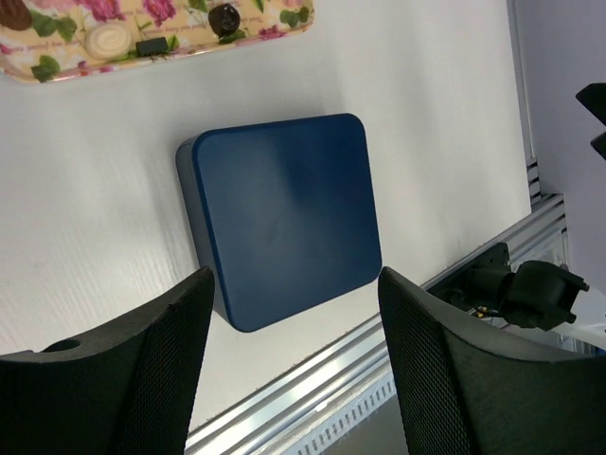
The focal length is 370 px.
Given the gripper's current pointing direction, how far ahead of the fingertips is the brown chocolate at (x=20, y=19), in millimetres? 215
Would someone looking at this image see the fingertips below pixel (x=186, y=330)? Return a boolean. false
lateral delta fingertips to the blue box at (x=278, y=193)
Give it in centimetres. left 1.8
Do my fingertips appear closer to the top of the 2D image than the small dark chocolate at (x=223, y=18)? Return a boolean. false
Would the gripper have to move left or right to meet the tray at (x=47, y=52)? left
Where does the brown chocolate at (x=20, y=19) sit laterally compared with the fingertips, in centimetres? left 20.5
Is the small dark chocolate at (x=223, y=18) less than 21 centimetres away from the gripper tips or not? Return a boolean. false
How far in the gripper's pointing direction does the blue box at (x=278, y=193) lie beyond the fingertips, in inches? 6.3
